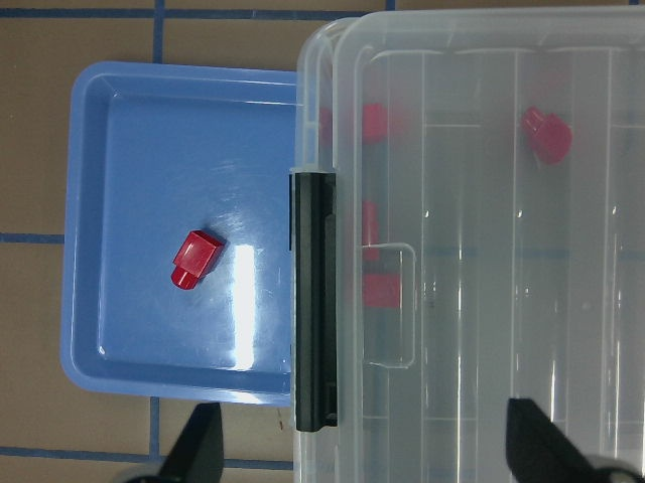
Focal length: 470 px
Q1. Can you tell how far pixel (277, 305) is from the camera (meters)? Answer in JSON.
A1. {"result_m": 0.484}

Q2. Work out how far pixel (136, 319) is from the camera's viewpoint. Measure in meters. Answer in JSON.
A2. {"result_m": 0.491}

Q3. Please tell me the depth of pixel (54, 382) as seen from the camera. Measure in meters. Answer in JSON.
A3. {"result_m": 0.500}

